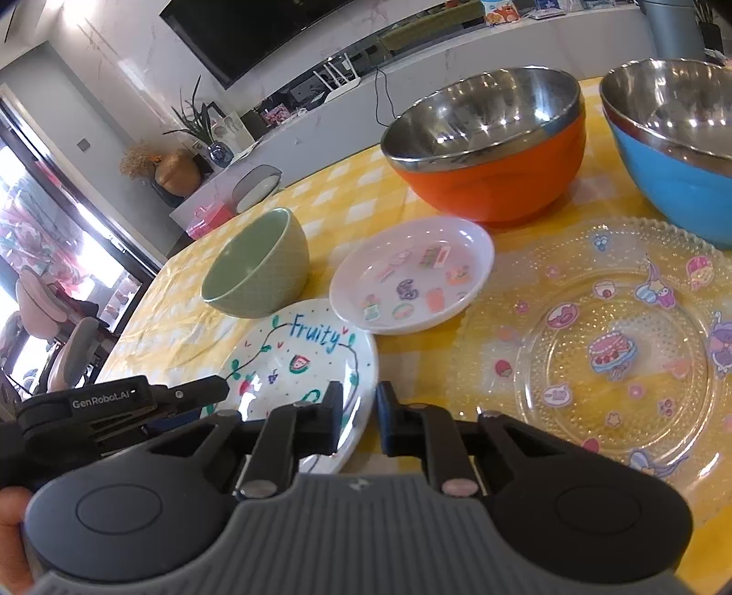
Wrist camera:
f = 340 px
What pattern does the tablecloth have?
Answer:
Yellow and white checks
What's the depth to the spot at pixel (353, 194)?
Answer:
Roughly 0.326 m.
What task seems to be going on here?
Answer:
Handling or sorting dishes on a table
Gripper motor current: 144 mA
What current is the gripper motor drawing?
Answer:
The gripper motor is drawing 144 mA.
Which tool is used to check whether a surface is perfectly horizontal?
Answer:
A spirit level
How much more remote from the camera is the small white sticker plate at (412, 275) than the spot at pixel (123, 390)?
Answer:
Roughly 0.064 m.
Which one's nearer, the chair at (69, 348) or the green bowl at (261, 270)?
Answer:
The green bowl.
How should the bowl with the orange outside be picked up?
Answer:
Grip it firmly by the rim and keep it level so it doesn't slip.
